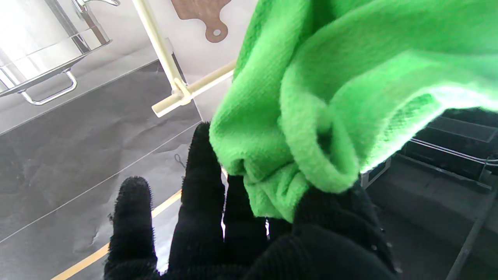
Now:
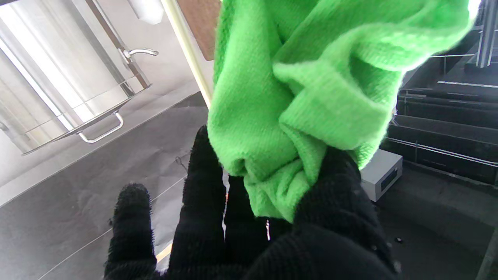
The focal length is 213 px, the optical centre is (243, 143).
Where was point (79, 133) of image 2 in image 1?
[22, 92]
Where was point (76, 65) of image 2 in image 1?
[15, 10]
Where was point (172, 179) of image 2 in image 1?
[137, 153]
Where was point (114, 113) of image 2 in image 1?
[65, 72]
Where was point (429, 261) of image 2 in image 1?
[408, 251]
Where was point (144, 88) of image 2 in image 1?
[102, 44]
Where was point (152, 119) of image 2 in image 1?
[112, 83]
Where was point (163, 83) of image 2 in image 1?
[127, 41]
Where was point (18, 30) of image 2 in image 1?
out of view
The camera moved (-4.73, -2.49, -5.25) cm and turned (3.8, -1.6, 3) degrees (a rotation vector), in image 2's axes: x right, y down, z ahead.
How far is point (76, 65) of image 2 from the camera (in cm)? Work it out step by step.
Same point in image 1: (15, 10)
Lens distortion: too large to triangulate
Depth ≈ 41.9 cm
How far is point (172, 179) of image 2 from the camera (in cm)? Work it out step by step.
Same point in image 1: (137, 153)
Lens distortion: small
With the camera's turn undone = (137, 153) rotated by (-3.8, 1.6, -3) degrees = (145, 172)
Shift in x = 145 − 172 = -27 px
Pixels from centre = 145 − 243 = -98 px
Depth = (focal length × move right − pixels from centre × move ahead) ÷ shift = (213 × (-4.73) − (-98) × (-5.25)) ÷ (-27) = (-1007.49 − 514.5) ÷ (-27) = -1521.99 ÷ (-27) = 56.4 cm
